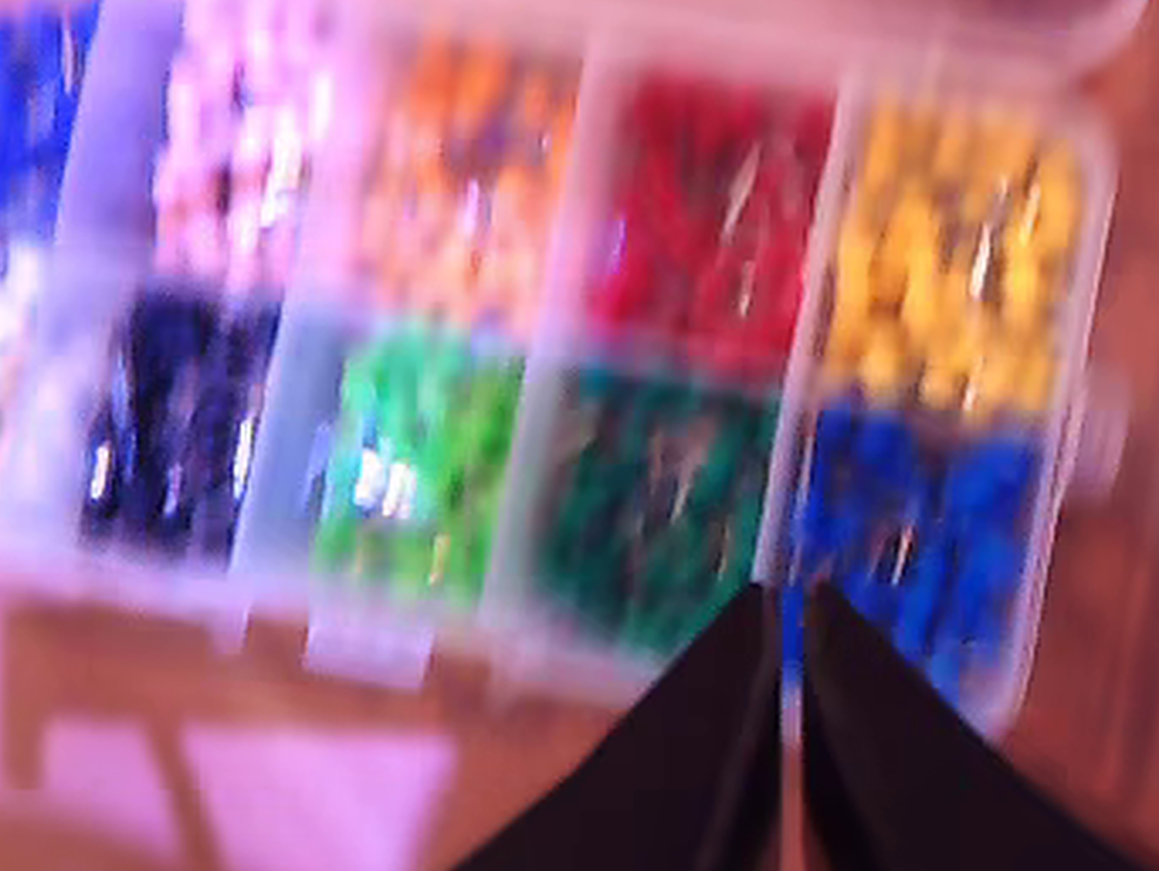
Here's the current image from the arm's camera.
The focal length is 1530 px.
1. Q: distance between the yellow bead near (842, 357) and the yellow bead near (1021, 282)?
1.9 cm.
